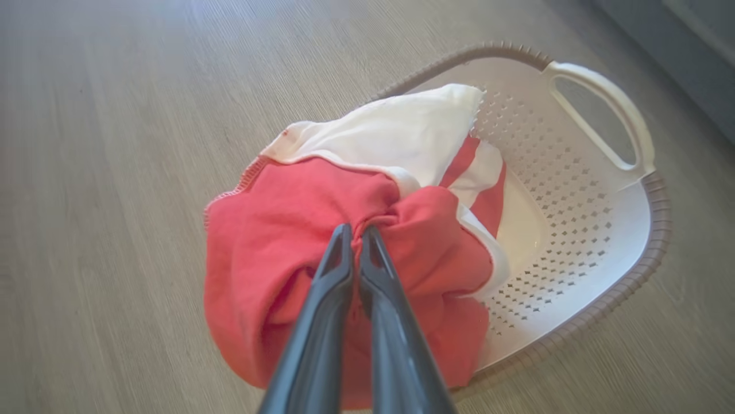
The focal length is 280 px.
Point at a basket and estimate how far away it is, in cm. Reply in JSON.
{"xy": [585, 225], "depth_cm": 26.0}
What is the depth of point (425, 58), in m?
0.45
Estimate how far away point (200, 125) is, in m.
0.50
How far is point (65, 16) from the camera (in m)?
0.67
